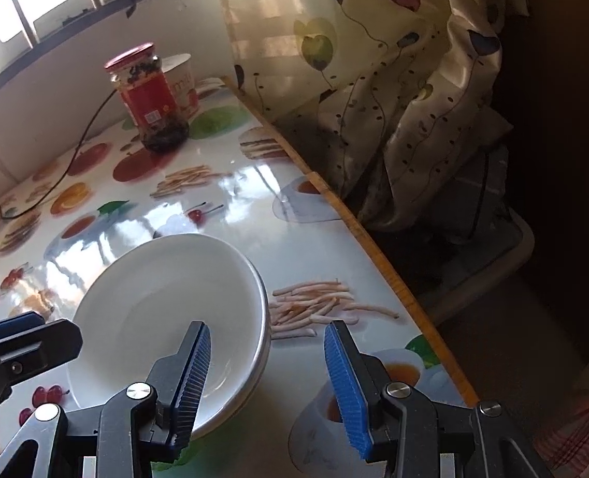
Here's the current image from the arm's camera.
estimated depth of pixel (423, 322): 17 cm
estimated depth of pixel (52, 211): 35 cm
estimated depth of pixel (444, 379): 15 cm
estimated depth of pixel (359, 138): 43 cm
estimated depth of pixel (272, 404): 16 cm
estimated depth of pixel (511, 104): 59 cm
